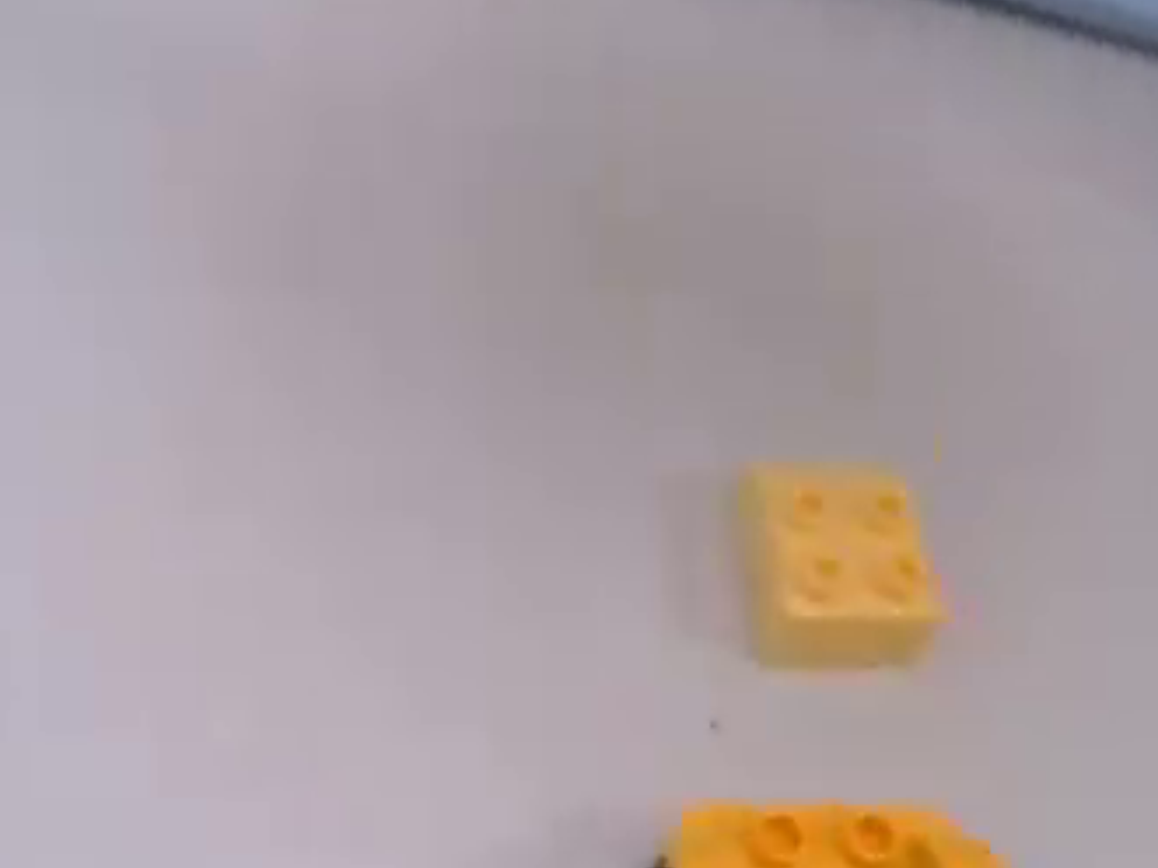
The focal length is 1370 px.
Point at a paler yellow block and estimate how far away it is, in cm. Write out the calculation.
Position in the image: (844, 593)
Edge pixels: (843, 470), (843, 666)
Size in pixels = 666 - 470 = 196 px
Actual size ≈ 4.1 cm
Distance from the camera = focal length * actual size / size in pixels = 1370 * 4.1 / 196 = 28.7 cm
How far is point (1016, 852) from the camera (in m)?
0.261
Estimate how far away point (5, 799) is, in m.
0.225
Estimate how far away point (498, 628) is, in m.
0.267
